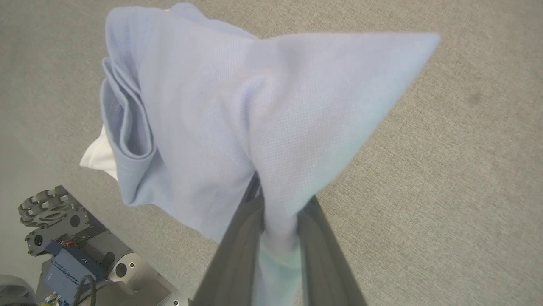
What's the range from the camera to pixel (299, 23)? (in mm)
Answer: About 199mm.
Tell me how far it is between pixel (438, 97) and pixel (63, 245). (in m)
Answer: About 0.756m.
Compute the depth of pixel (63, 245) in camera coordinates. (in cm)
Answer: About 47.2cm.
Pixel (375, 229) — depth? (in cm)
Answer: About 17.4cm.
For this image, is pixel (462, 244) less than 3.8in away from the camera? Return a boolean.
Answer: False
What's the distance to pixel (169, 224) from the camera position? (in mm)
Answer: About 212mm.
